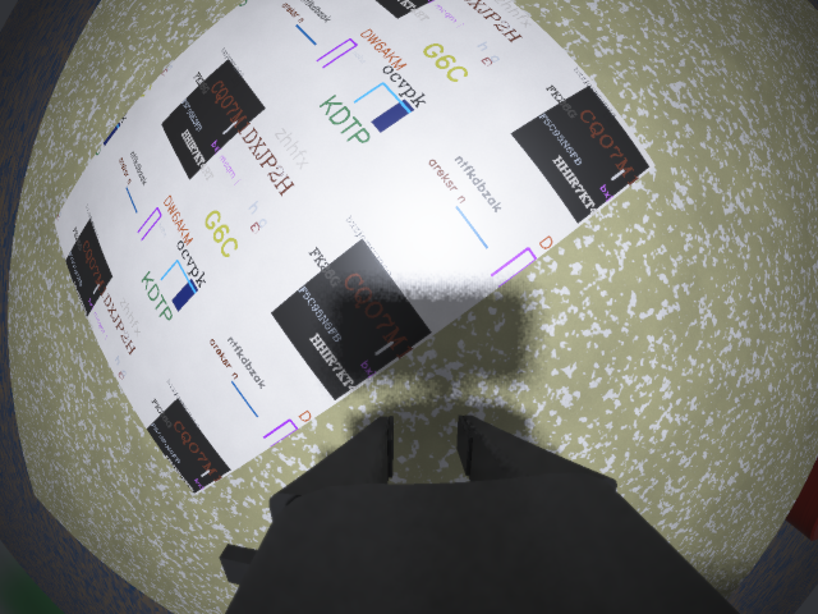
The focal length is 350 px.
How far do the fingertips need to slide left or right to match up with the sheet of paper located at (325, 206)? Left by 4.1 cm
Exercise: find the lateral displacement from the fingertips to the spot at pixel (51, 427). Left by 30.1 cm
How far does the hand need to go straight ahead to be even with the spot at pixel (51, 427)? About 3.5 cm
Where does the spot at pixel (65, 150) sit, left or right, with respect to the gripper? Left
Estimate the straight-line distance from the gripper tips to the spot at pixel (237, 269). About 10.7 cm
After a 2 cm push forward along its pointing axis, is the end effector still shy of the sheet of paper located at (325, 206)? No
